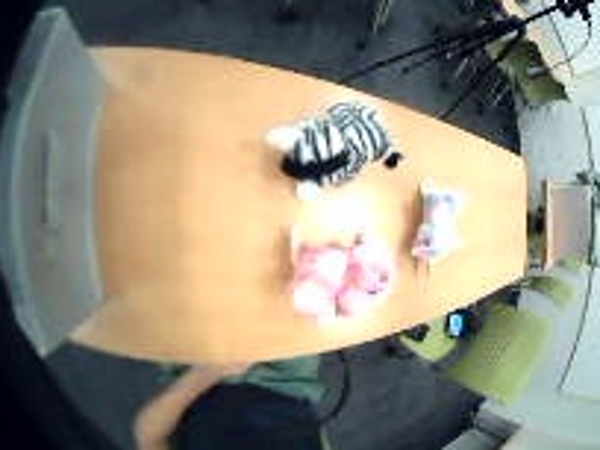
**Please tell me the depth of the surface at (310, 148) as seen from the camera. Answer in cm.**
26.3 cm

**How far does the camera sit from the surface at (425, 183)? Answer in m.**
0.404 m

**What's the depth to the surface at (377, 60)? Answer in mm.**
1143 mm

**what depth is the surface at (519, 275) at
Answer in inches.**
22.2 in

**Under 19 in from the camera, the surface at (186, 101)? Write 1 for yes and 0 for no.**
1

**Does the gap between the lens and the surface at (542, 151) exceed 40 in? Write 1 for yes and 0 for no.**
1

